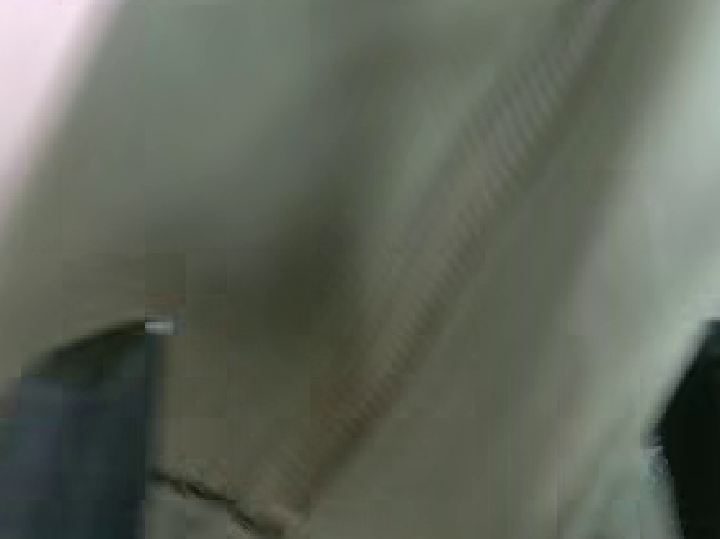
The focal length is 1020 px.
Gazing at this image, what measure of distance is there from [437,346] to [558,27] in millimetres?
33

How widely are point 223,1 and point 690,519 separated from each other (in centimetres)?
6.7

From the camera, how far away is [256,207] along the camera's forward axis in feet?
0.358

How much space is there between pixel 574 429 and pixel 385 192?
1.27 inches

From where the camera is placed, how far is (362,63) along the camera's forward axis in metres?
0.103

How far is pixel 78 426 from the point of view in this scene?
7.7 centimetres

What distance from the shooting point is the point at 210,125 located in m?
0.108

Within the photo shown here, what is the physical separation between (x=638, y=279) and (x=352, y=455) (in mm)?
37

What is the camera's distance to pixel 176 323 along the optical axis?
0.373 ft

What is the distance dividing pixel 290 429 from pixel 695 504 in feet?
0.150

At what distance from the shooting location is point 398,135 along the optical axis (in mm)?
103

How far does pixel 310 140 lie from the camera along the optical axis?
10.6 centimetres

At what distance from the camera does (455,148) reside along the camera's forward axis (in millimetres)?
101

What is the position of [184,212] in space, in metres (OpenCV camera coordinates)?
(-0.019, -0.006, 0.111)

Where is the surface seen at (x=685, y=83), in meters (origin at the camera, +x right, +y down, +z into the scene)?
(0.028, -0.016, 0.091)

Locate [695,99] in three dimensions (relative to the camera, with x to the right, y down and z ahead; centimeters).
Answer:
(2.9, -1.5, 9.0)

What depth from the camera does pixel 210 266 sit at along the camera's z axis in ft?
0.366

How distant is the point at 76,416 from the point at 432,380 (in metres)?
0.037
